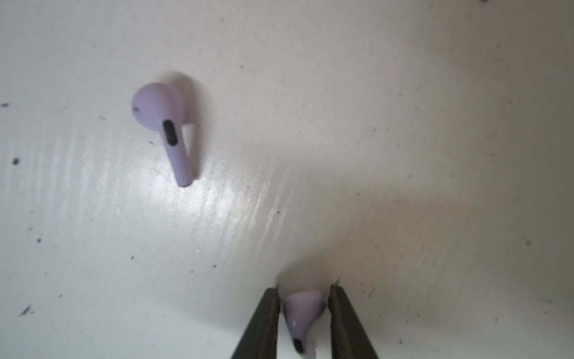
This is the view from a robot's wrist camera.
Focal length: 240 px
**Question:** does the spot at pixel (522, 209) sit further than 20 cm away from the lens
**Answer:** no

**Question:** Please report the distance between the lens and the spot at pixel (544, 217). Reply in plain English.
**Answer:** The camera is 8.6 cm from the spot at pixel (544, 217).

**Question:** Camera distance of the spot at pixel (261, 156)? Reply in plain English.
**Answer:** 8.8 cm from the camera.

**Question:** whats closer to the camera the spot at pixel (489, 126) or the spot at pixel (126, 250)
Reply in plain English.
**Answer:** The spot at pixel (489, 126) is in front.

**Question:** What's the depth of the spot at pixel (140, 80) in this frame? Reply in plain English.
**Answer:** 8.3 cm or so.

